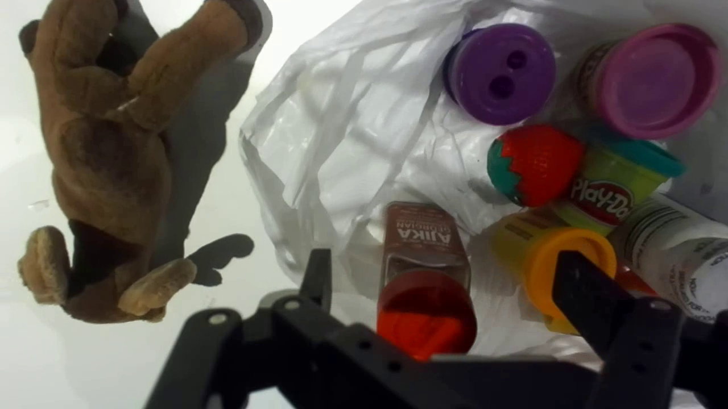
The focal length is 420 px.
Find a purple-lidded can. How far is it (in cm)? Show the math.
Pixel: (532, 88)
Endpoints: (493, 25), (507, 125)
Span in the image = sqrt((507 - 493)^2 + (125 - 25)^2) = 101 px
Real span ≈ 4.5 cm
Distance from the camera = focal length * real span / span in the image = 420 * 4.5 / 101 = 18.7 cm
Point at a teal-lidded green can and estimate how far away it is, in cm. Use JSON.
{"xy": [626, 176], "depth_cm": 21.5}
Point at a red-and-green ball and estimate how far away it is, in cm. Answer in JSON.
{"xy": [548, 162], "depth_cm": 21.9}
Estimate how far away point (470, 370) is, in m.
0.092
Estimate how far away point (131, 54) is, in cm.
24.4
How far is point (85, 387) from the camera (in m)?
0.357
